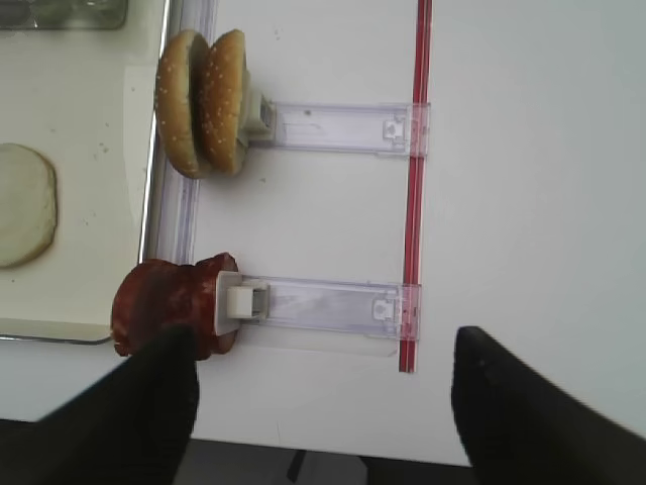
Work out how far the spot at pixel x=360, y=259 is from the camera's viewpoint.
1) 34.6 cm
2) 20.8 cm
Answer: 1
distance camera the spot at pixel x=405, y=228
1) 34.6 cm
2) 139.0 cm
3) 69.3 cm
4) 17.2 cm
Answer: 1
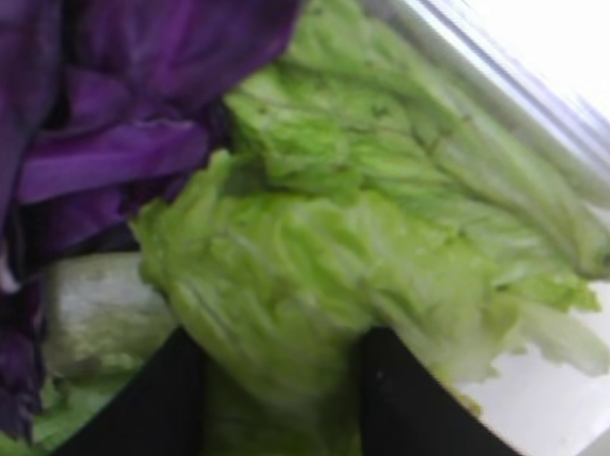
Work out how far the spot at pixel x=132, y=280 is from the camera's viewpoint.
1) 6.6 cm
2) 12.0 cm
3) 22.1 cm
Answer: 2
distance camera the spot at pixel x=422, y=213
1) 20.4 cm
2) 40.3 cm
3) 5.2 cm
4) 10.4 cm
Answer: 4
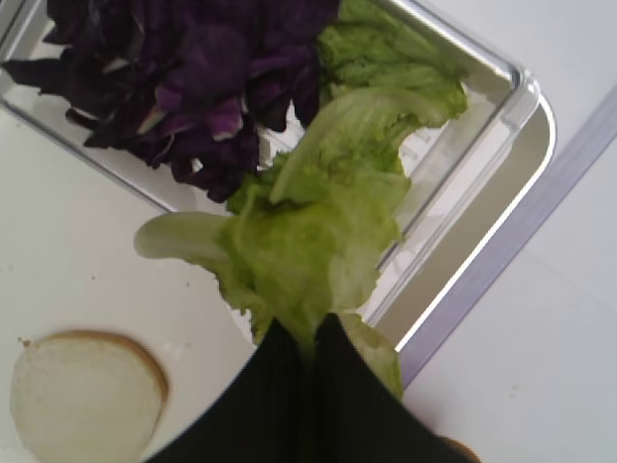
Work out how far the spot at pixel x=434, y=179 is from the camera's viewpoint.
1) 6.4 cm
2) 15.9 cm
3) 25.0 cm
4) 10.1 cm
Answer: 3
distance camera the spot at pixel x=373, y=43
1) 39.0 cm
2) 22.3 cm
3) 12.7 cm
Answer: 2
